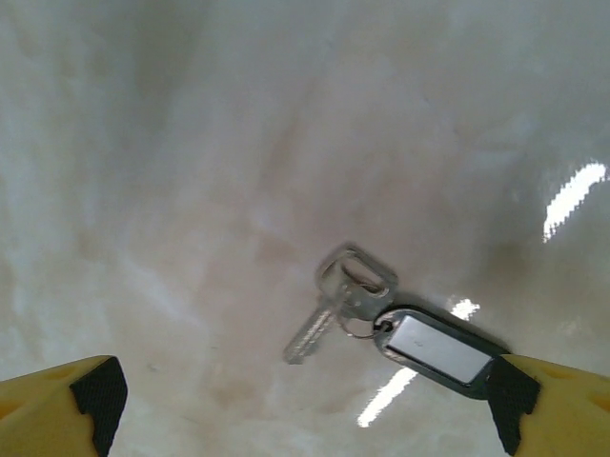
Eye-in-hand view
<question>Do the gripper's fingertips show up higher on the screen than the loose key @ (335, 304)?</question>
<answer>No.</answer>
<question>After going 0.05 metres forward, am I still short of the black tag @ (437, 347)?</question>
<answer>No.</answer>
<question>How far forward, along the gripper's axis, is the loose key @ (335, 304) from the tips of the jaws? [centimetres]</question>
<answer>3.6 centimetres.</answer>
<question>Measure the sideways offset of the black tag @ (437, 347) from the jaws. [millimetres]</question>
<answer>Right by 43 millimetres.</answer>
